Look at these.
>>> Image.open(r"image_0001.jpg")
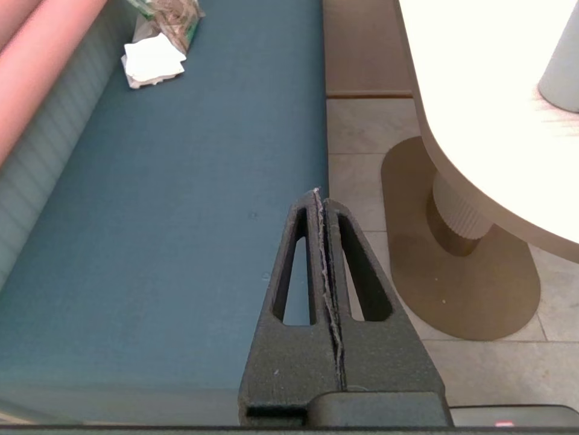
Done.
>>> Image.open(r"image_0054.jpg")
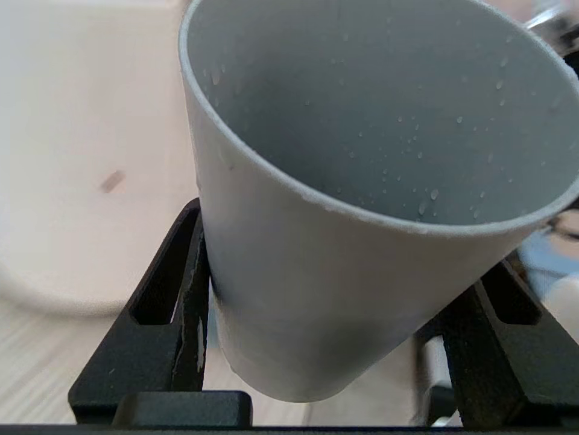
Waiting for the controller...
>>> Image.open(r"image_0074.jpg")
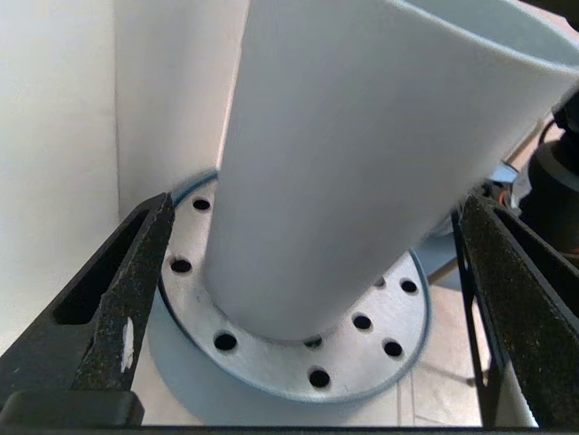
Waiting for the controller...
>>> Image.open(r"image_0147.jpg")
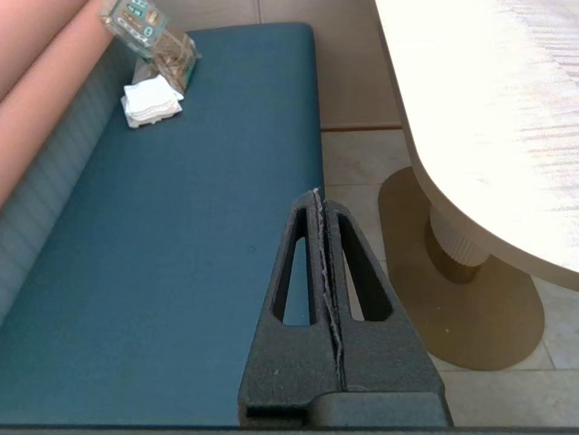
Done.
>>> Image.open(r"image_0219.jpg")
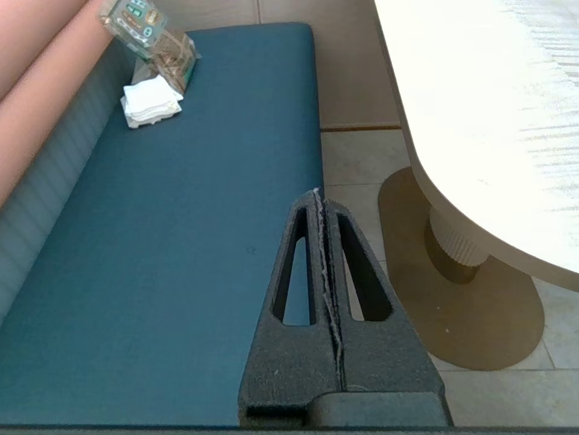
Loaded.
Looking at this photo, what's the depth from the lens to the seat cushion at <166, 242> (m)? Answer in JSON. {"estimate_m": 0.707}
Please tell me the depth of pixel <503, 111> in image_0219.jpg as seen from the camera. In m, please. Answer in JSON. {"estimate_m": 0.408}
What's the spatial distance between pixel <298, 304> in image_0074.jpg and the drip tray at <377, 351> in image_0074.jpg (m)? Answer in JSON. {"estimate_m": 0.048}
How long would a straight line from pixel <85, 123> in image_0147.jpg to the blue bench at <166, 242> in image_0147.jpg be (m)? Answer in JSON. {"estimate_m": 0.423}
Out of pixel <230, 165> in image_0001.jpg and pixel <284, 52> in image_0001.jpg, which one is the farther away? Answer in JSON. {"estimate": "pixel <284, 52> in image_0001.jpg"}
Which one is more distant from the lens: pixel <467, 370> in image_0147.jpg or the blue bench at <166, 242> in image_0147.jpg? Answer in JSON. {"estimate": "pixel <467, 370> in image_0147.jpg"}
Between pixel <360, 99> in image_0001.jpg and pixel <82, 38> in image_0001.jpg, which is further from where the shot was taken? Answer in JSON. {"estimate": "pixel <360, 99> in image_0001.jpg"}
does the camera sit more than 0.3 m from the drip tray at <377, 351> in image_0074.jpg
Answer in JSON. {"estimate": false}
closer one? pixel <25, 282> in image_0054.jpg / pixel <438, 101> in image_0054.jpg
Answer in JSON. {"estimate": "pixel <438, 101> in image_0054.jpg"}
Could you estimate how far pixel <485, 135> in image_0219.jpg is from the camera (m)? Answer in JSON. {"estimate_m": 0.385}
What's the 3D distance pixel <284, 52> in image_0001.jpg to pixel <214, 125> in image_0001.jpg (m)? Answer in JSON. {"estimate_m": 0.314}
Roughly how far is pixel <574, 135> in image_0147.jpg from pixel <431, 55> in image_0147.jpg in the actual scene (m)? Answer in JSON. {"estimate_m": 0.193}
